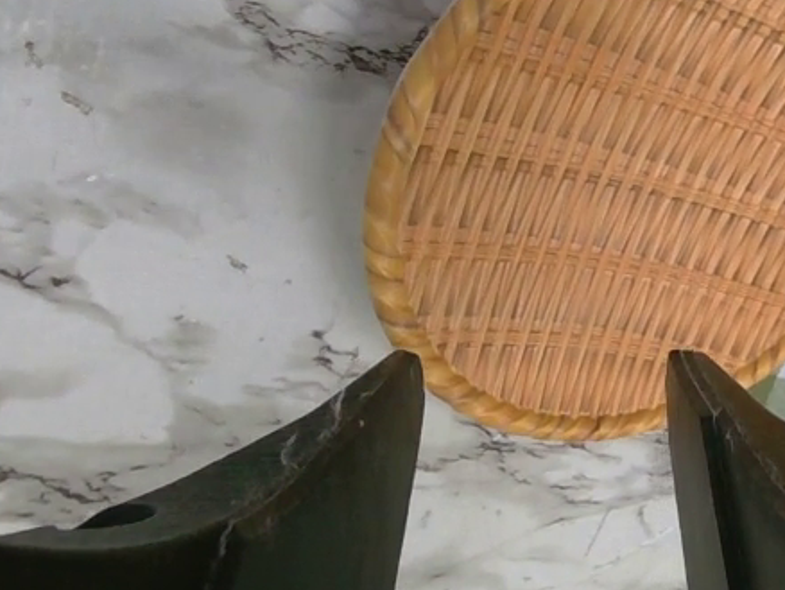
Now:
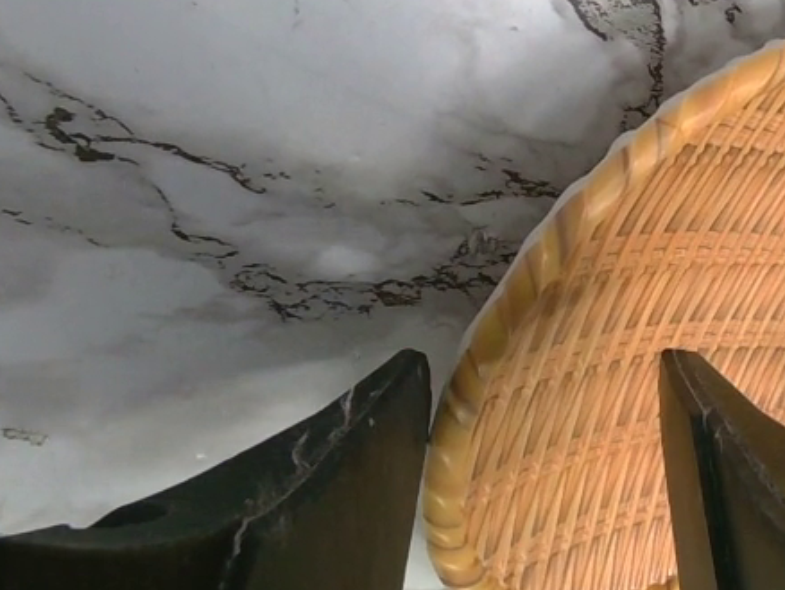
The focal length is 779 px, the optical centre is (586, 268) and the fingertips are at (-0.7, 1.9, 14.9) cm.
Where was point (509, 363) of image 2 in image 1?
[441, 118]
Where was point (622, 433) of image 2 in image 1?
[558, 247]
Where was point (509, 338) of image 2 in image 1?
[439, 91]
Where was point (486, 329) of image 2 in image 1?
[417, 70]
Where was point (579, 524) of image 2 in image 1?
[515, 326]
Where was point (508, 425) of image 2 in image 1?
[442, 186]
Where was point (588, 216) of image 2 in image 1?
out of view
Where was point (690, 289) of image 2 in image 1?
[620, 117]
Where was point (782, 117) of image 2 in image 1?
out of view
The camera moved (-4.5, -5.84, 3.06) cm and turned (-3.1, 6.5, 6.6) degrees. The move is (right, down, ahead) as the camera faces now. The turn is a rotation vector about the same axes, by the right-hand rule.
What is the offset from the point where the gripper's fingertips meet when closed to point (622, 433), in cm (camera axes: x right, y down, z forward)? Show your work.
Same point in image 1: (558, 247)
Lens distortion: small
Corrected for the turn = (558, 247) rotated by (3.1, -6.5, -6.6) degrees = (464, 213)
Disparity in y = 213 - 433 = -220 px
Pixels from centre = 213 - 268 = -55 px
Depth = (focal length · move down - pixels from centre · move ahead) / disparity = (779 · (-5.84) - (-55) · 3.06) / (-220) = (-4549.36 - (-168.3)) / (-220) = -4381.06 / (-220) = 19.9 cm
Right of the camera = (x - centre x) · depth / focal length = (622 - 586) · 19.9 / 779 = 0.9 cm
Down from the camera = (y - centre y) · depth / focal length = (433 - 268) · 19.9 / 779 = 4.2 cm
Offset = (right, down, depth) - fingertips = (0.9, 4.2, 19.9) - (-0.7, 1.9, 14.9) = (1.6, 2.3, 5.0) cm
If I closed now, would that point be between the fingertips? no
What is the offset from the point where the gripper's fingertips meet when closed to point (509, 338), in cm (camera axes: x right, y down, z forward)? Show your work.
Same point in image 1: (439, 91)
Lens distortion: small
Corrected for the turn = (439, 91) rotated by (3.1, -6.5, -6.6) degrees = (320, 64)
Disparity in y = 64 - 338 = -274 px
Pixels from centre = 64 - 268 = -204 px
Depth = (focal length · move down - pixels from centre · move ahead) / disparity = (779 · (-5.84) - (-204) · 3.06) / (-274) = (-4549.36 - (-624.24)) / (-274) = -3925.12 / (-274) = 14.3 cm
Right of the camera = (x - centre x) · depth / focal length = (509 - 586) · 14.3 / 779 = -1.4 cm
Down from the camera = (y - centre y) · depth / focal length = (338 - 268) · 14.3 / 779 = 1.3 cm
Offset = (right, down, depth) - fingertips = (-1.4, 1.3, 14.3) - (-0.7, 1.9, 14.9) = (-0.7, -0.6, -0.6) cm
If I closed now, would that point be between the fingertips? yes
